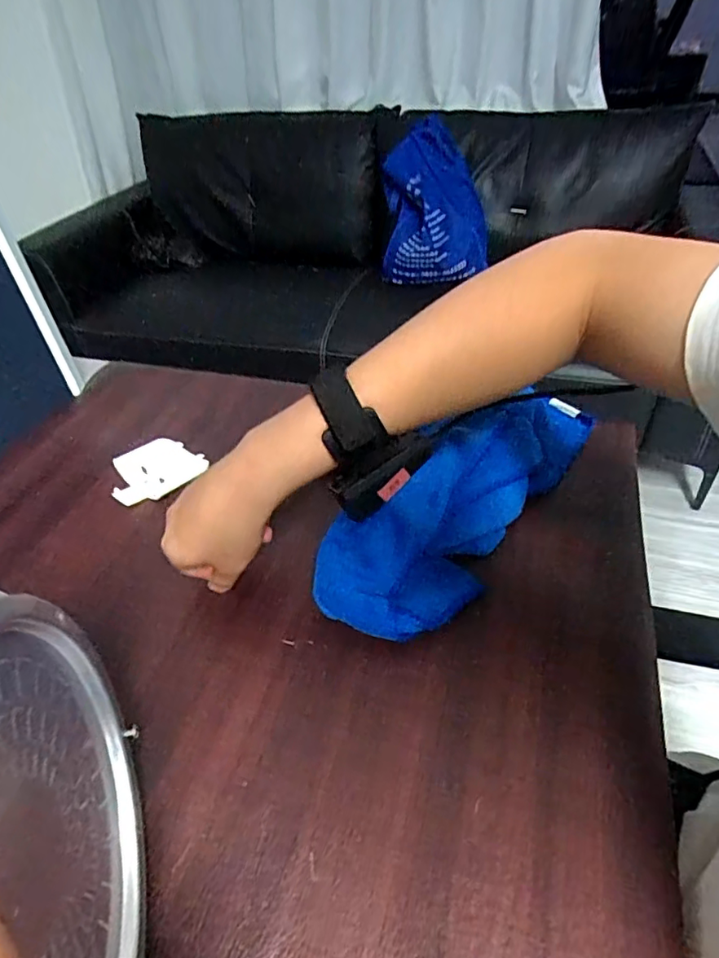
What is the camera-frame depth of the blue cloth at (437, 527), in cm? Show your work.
Opposite edges: (332, 620), (570, 408)
True size parallel to the image plane ≈ 25.0 cm
Size in pixels = √((570 − 332)² + (620 − 408)²) = 319 px
Focal length ≈ 550 px
Distance = focal length × true size ÷ size in pixels = 550 × 25.0 ÷ 319 = 43.1 cm
